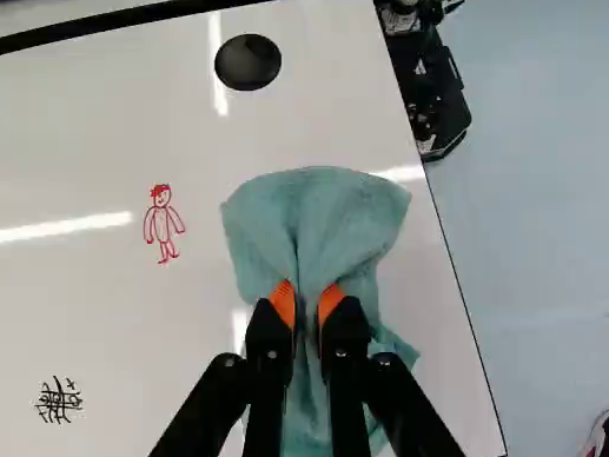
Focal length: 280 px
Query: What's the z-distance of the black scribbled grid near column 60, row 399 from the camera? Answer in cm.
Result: 27.8 centimeters
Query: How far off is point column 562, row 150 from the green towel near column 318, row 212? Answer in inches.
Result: 60.0 inches
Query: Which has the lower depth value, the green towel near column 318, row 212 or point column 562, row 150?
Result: The green towel near column 318, row 212
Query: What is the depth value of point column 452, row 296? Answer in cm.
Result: 30.0 centimeters
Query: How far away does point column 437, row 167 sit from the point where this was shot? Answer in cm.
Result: 116.5 centimeters
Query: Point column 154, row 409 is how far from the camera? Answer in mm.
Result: 275 millimeters
